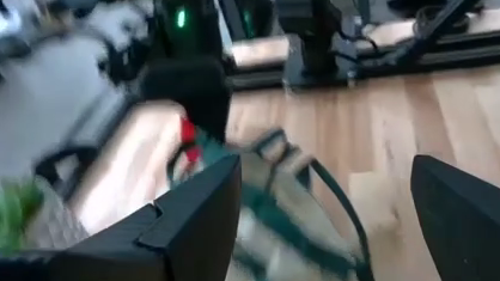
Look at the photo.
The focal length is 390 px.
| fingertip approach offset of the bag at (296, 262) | 14.4 cm |
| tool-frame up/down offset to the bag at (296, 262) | down: 15.5 cm |
